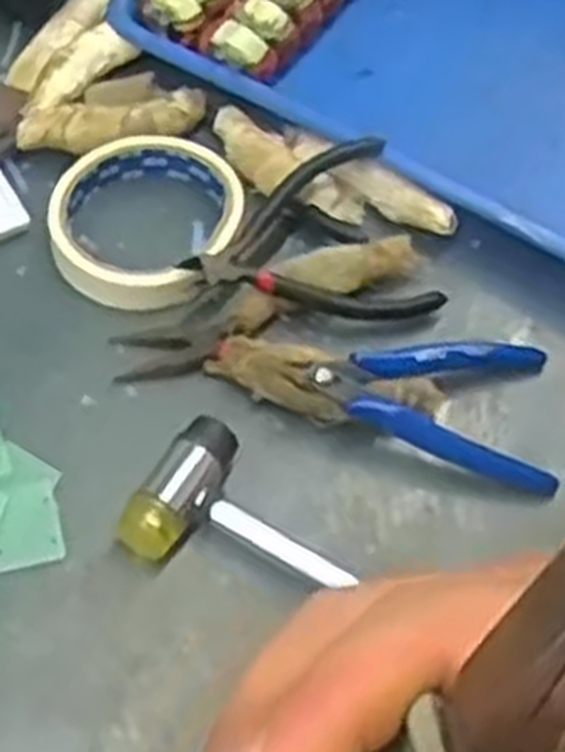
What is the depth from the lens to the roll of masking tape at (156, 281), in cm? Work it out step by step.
Edge pixels: (46, 222), (244, 222)
Actual size parallel to the image plane ≈ 9.5 cm
Size in pixels = 244 − 46 = 198 px
Focal length ≈ 1180 px
Distance = focal length × actual size / size in pixels = 1180 × 9.5 / 198 = 56.6 cm
